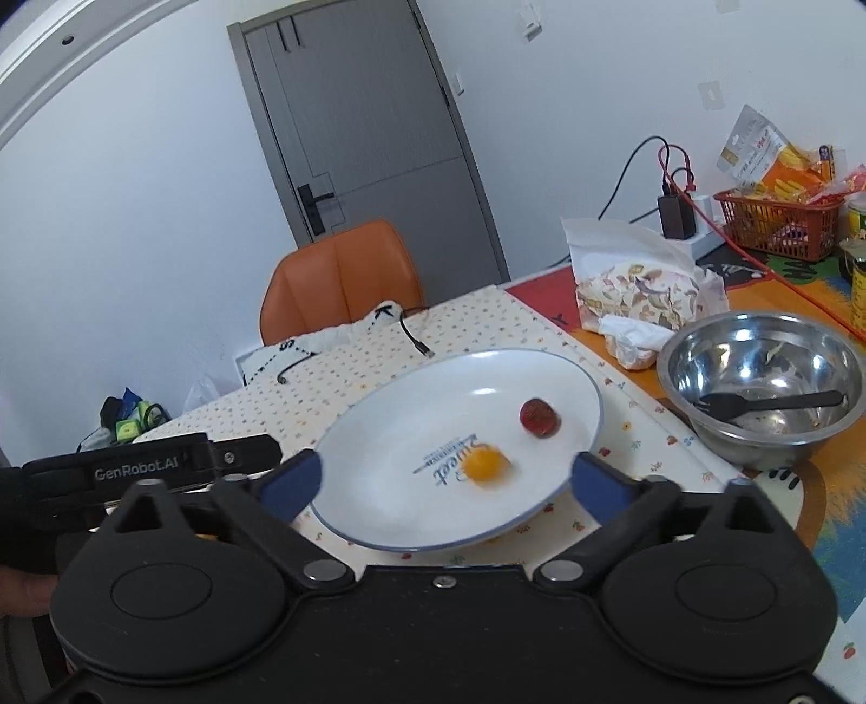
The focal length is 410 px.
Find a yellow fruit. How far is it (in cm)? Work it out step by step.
Location: (485, 463)
Opposite edges: (469, 477), (498, 450)
Size in pixels = √((498 − 469)² + (477 − 450)²) = 40 px
Physical size ≈ 2.6 cm
Depth = focal length × physical size ÷ size in pixels = 410 × 2.6 ÷ 40 = 26.6 cm
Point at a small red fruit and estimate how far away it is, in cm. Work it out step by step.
Location: (539, 419)
Opposite edges: (524, 404), (554, 433)
Size in pixels = √((554 − 524)² + (433 − 404)²) = 42 px
Physical size ≈ 2.9 cm
Depth = focal length × physical size ÷ size in pixels = 410 × 2.9 ÷ 42 = 28.3 cm
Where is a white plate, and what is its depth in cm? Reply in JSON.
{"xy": [395, 487], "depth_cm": 28.0}
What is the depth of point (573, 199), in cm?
114.8
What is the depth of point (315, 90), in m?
1.458
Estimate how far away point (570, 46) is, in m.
0.775
